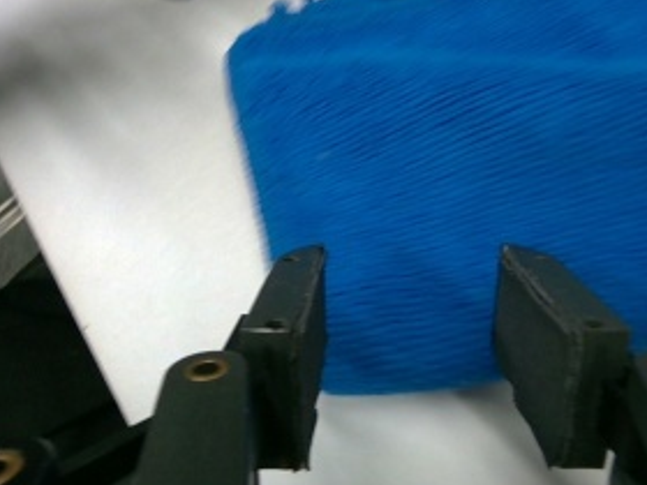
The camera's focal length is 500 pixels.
* **nearer to lens (the spot at pixel [125, 211] / the spot at pixel [611, 199]):** the spot at pixel [611, 199]
* **nearer to lens (the spot at pixel [308, 282] / the spot at pixel [308, 229]):** the spot at pixel [308, 282]
* **nearer to lens (the spot at pixel [61, 245] / the spot at pixel [359, 211]):** the spot at pixel [359, 211]
* **the spot at pixel [454, 243] distance to camera:** 4.8 inches
* **3D dist the spot at pixel [61, 245] to the spot at pixel [454, 243]:** 5.9 inches
